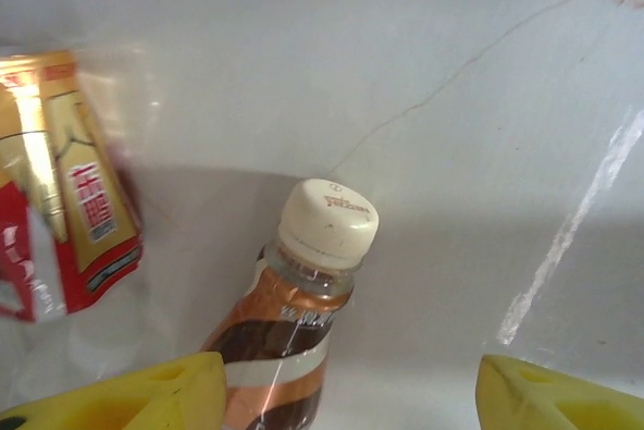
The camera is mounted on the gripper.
Would the NumPy slice img[:, img.shape[1] // 2:] include the part of the snack bag at 65,211?

no

Of the two sideways gaps around the snack bag at 65,211, is the gap to the left border the larger one?

no

